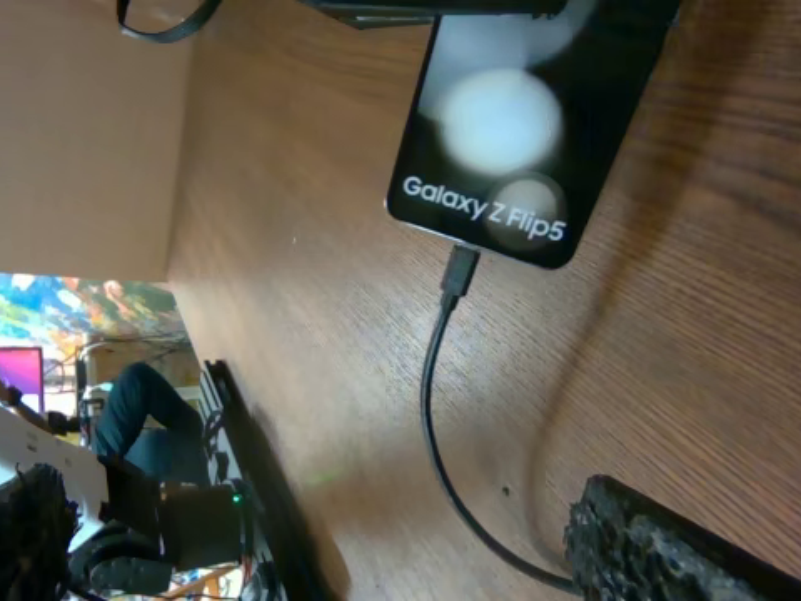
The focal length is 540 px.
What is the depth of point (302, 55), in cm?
43.6
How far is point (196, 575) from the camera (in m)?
0.454
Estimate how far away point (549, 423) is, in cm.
21.6
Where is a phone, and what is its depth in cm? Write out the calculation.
Location: (534, 80)
Opposite edges: (421, 77), (622, 137)
Size in the image = √((622 - 421)² + (137 - 77)²) = 210 px
Physical size ≈ 6.7 cm
Depth = focal length · physical size / size in the image = 540 · 6.7 / 210 = 17.2 cm
